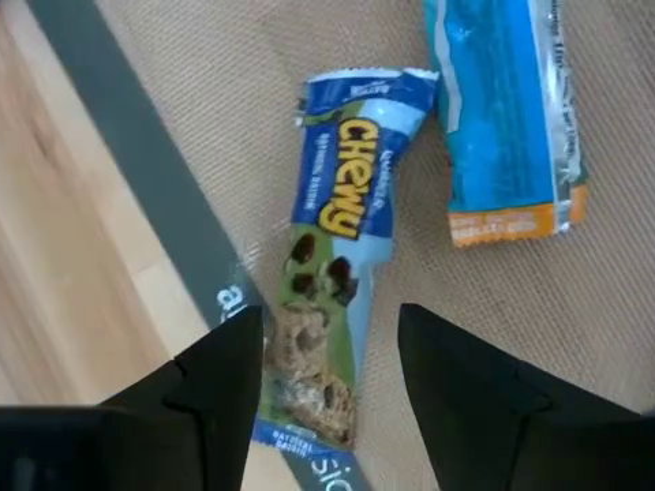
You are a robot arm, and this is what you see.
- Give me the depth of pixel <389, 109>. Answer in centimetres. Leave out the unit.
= 12.8
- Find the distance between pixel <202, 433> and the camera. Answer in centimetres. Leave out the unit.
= 5.8
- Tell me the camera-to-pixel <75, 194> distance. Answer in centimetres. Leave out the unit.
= 17.0
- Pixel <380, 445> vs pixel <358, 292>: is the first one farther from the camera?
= yes
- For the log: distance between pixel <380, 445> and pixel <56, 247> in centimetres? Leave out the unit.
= 15.0
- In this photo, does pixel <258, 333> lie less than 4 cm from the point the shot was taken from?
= no
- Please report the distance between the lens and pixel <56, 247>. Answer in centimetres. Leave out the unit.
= 17.3
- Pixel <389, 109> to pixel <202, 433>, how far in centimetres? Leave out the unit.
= 10.1
